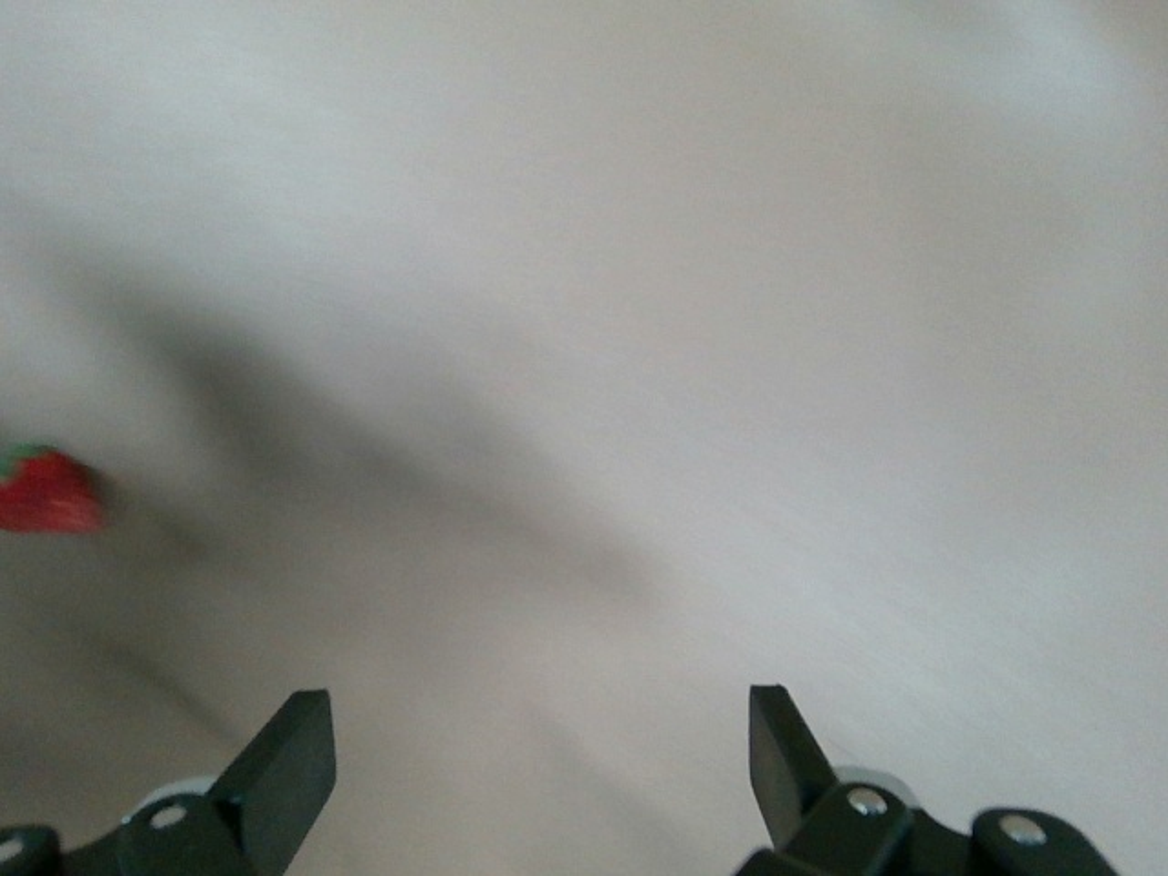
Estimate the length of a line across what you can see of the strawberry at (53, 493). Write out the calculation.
Actual span ≈ 3.1 cm
Edges: (53, 448), (53, 531)
Apparent span = 531 - 448 = 83 px
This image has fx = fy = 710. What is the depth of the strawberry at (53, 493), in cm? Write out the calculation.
Depth = focal length × actual span / apparent span = 710 × 3.1 / 83 = 26.5 cm
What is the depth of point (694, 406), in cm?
25.8
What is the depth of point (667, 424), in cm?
25.8
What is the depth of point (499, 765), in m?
0.256
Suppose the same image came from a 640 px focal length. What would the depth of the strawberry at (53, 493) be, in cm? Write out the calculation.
Depth = focal length × actual span / apparent span = 640 × 3.1 / 83 = 23.9 cm
